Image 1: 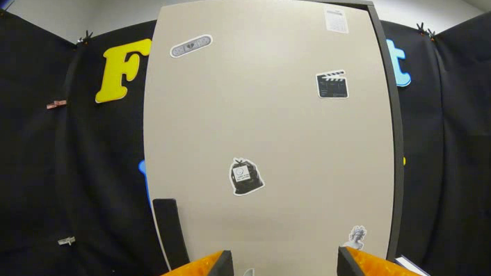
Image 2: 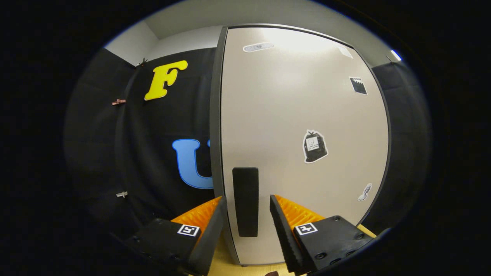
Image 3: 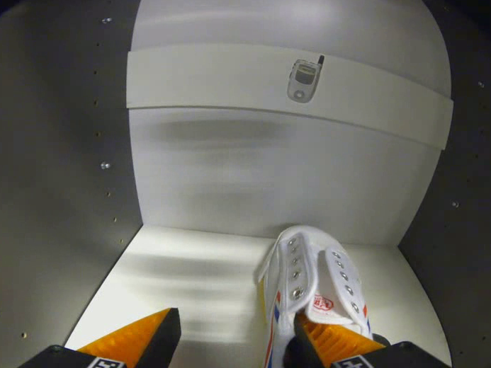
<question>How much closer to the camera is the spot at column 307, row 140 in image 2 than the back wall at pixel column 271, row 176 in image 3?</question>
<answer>5.6 centimeters</answer>
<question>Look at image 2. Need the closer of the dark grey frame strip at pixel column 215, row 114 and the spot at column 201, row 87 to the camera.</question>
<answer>the dark grey frame strip at pixel column 215, row 114</answer>
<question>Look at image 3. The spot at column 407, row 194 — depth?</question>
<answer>22.3 centimeters</answer>
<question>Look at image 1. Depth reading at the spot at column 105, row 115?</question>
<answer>90.8 centimeters</answer>
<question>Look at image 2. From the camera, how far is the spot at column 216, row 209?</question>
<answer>10.4 centimeters</answer>
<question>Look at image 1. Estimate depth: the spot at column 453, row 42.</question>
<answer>71.2 centimeters</answer>
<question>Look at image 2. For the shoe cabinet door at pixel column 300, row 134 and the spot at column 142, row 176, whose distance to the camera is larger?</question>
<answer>the spot at column 142, row 176</answer>
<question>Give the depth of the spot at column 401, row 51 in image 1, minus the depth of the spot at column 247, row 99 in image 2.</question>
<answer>70.5 centimeters</answer>
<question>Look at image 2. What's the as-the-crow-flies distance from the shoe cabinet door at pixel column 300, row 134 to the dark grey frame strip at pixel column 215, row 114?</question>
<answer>12.5 centimeters</answer>
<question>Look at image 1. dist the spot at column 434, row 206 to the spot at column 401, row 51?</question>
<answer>93.5 centimeters</answer>
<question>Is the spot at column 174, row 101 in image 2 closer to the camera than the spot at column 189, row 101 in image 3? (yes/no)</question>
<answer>no</answer>
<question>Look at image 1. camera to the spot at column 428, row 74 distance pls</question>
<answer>86.0 centimeters</answer>
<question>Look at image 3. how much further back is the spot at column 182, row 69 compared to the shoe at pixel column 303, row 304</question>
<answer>7.6 centimeters</answer>
